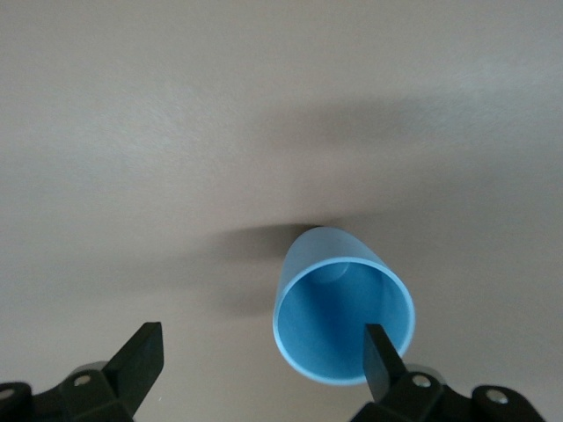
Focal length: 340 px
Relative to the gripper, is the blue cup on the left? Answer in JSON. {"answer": false}
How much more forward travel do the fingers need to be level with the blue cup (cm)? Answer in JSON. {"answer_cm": 11.2}
